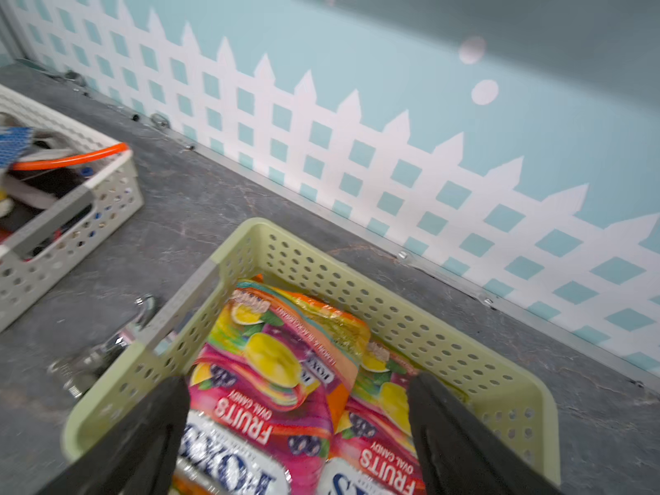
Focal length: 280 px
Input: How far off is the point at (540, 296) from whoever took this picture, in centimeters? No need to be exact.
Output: 41 cm.
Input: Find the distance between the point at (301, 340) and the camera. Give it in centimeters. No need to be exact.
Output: 25 cm.
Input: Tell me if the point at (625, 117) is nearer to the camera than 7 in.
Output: Nope.
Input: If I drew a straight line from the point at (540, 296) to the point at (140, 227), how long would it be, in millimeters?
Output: 540 mm.
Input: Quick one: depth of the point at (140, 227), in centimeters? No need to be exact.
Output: 33 cm.
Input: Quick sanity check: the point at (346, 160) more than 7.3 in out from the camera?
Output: Yep.
